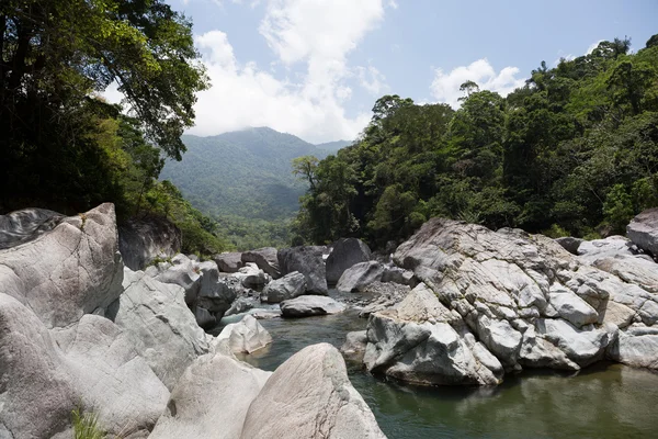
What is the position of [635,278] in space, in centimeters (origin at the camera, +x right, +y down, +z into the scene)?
(993, 190, 1334)

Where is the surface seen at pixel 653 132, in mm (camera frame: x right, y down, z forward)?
(23050, -6201, 29266)

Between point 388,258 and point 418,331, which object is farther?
point 388,258

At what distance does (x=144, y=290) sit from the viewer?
29.5 feet

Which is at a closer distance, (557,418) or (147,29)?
(557,418)

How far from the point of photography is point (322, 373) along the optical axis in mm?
4785

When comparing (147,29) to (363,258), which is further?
(363,258)

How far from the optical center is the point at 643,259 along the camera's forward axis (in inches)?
616

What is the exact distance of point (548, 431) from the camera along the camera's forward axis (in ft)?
26.4

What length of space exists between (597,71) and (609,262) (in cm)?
5493

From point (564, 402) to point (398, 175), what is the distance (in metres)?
41.1

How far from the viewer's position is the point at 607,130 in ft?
109

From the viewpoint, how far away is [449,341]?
34.0 feet

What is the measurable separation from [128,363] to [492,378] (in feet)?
27.2

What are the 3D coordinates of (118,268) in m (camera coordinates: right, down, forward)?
(-3.92, 0.91, 7.68)

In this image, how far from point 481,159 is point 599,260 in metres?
30.7

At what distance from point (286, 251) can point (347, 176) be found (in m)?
24.3

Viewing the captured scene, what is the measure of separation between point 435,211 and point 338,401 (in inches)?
1500

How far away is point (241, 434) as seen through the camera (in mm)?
4840

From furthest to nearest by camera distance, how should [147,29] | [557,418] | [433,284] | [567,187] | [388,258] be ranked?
[388,258] → [567,187] → [147,29] → [433,284] → [557,418]

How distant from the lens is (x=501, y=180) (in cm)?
3991

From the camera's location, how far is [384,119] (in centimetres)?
6538

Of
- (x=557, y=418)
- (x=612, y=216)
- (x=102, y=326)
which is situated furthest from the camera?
(x=612, y=216)
